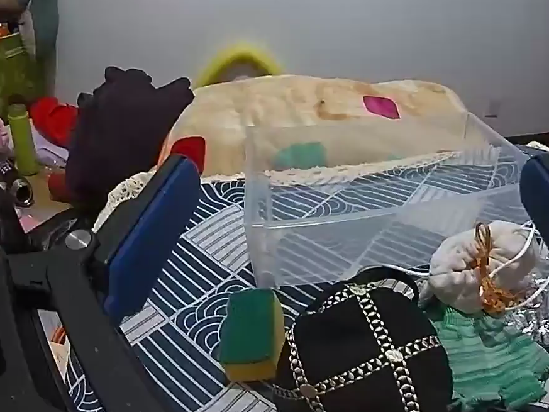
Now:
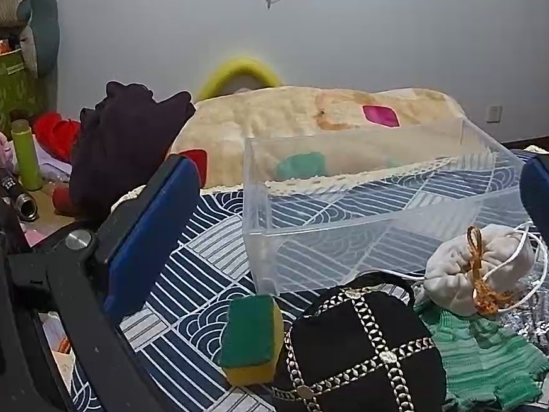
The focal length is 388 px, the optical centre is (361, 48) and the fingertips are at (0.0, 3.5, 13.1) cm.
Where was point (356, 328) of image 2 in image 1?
[362, 326]
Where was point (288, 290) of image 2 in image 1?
[289, 284]
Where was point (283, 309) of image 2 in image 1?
[284, 303]
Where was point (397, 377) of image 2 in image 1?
[403, 376]
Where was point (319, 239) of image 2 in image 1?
[321, 232]
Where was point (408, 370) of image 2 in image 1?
[414, 369]
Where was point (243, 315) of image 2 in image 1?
[244, 310]
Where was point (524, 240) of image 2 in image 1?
[531, 238]
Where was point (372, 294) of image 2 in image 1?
[377, 291]
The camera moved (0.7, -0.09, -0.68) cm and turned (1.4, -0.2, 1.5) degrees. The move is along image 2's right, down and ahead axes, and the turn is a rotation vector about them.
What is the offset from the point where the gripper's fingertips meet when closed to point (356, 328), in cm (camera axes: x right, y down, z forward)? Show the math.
Same point in image 1: (362, 326)
Lens distortion: too large to triangulate
Depth by eye ≈ 17.0 cm
Right of the camera ≈ -0.3 cm
Down from the camera ≈ 15.2 cm
Offset = (right, down, depth) − fingertips = (-0.3, 15.2, 17.0) − (0.0, 3.5, 13.1) = (-0.3, 11.7, 3.9) cm
Is that point where the fingertips would close? no
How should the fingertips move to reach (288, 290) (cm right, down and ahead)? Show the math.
Same point in image 1: (289, 284)
Lens distortion: too large to triangulate
Depth by eye ≈ 26.4 cm
Right of the camera ≈ -5.9 cm
Down from the camera ≈ 19.5 cm
Offset = (right, down, depth) − fingertips = (-5.9, 19.5, 26.4) − (0.0, 3.5, 13.1) = (-5.9, 16.0, 13.3) cm
Is that point where the fingertips would close? no
